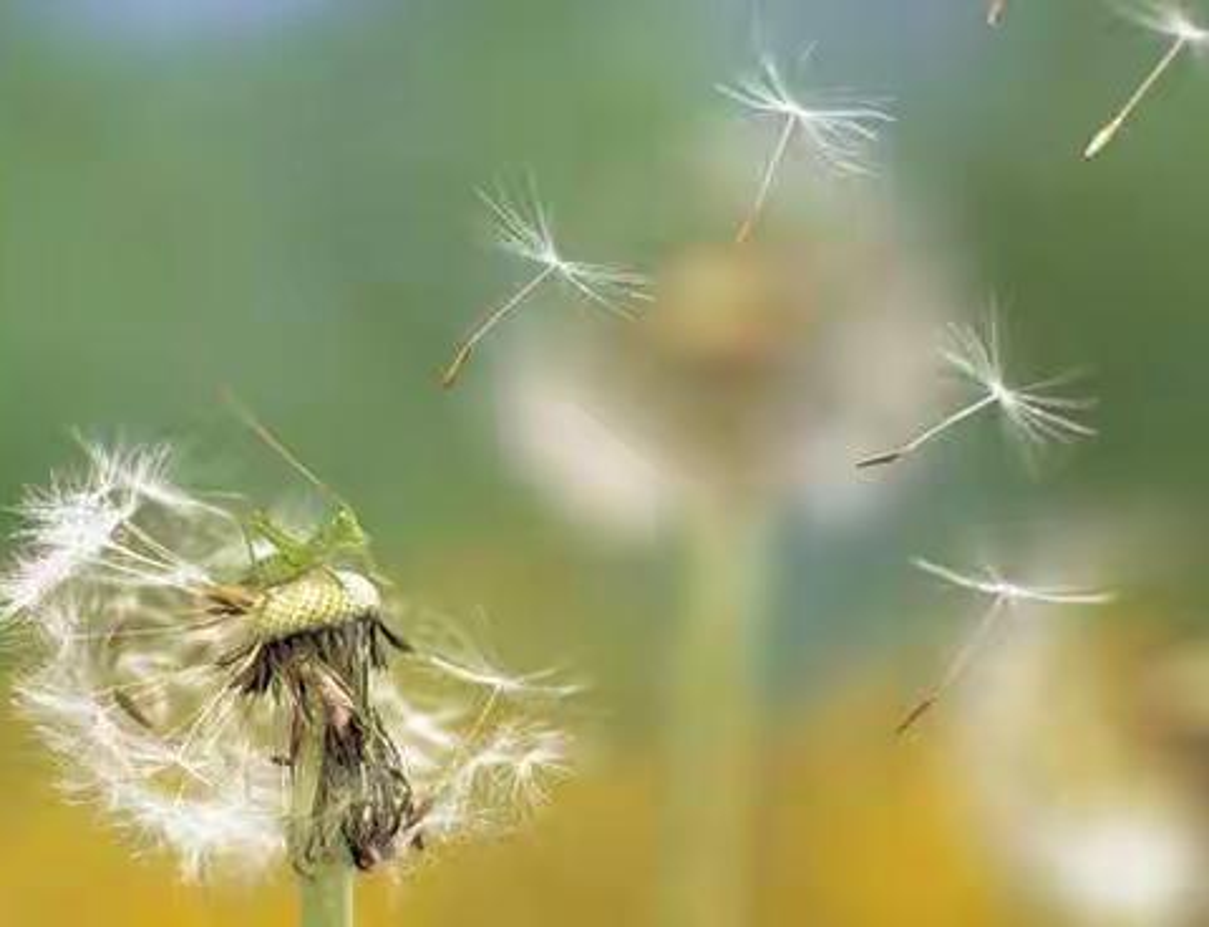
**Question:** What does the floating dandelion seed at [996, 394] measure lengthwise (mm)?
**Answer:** Tip to tip, the floating dandelion seed at [996, 394] measures about 16 millimeters.

